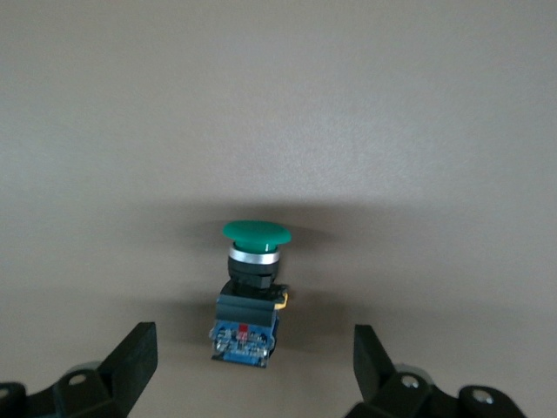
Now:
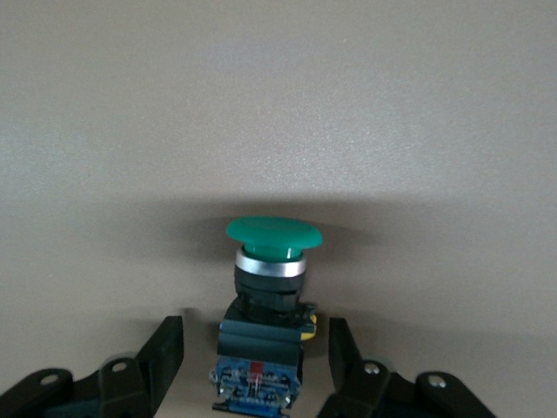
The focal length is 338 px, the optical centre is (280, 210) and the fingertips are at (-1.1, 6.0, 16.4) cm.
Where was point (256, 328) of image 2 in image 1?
[243, 300]
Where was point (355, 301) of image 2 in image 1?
[318, 283]
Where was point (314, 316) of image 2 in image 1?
[286, 293]
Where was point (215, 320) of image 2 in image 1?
[213, 295]
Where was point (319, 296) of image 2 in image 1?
[291, 279]
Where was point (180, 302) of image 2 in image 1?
[186, 284]
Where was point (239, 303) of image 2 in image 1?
[231, 283]
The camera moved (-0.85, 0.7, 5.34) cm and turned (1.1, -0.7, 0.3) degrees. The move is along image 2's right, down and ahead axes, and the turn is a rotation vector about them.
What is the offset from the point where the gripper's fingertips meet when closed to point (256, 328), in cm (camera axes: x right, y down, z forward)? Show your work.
Match in image 1: (243, 300)
Lens distortion: small
With the camera's turn undone = (243, 300) rotated by (-1.1, 0.7, -0.3) degrees = (247, 307)
Shift in y = 307 - 328 = -21 px
Pixels from centre = 307 - 210 = 97 px
Depth = (focal length * move down - pixels from centre * move ahead) / shift = (338 * 0.7 - 97 * 5.34) / (-21) = (236.6 - 517.98) / (-21) = -281.38 / (-21) = 13.4 cm
Right of the camera = (x - centre x) * depth / focal length = (256 - 280) * 13.4 / 338 = -1.0 cm
Down from the camera = (y - centre y) * depth / focal length = (328 - 210) * 13.4 / 338 = 4.7 cm
From the fingertips = (right, down, depth) - fingertips = (-1.0, 4.7, 13.4) - (-1.1, 6.0, 16.4) = (0.1, -1.3, -3.0) cm
Would closing now pinch that exact spot? maybe
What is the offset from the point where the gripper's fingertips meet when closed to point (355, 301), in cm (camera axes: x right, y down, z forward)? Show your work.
Match in image 1: (318, 283)
Lens distortion: small
With the camera's turn undone = (318, 283) rotated by (-1.1, 0.7, -0.3) degrees = (323, 290)
Shift in x = 323 - 355 = -32 px
Pixels from centre = 323 - 280 = 43 px
Depth = (focal length * move right - pixels from centre * move ahead) / shift = (338 * (-0.85) - 43 * 5.34) / (-32) = (-287.3 - 229.62) / (-32) = -516.92 / (-32) = 16.2 cm
Right of the camera = (x - centre x) * depth / focal length = (355 - 280) * 16.2 / 338 = 3.6 cm
Down from the camera = (y - centre y) * depth / focal length = (301 - 210) * 16.2 / 338 = 4.4 cm
From the fingertips = (right, down, depth) - fingertips = (3.6, 4.4, 16.2) - (-1.1, 6.0, 16.4) = (4.7, -1.6, -0.2) cm
Would closing now pinch that exact spot? maybe
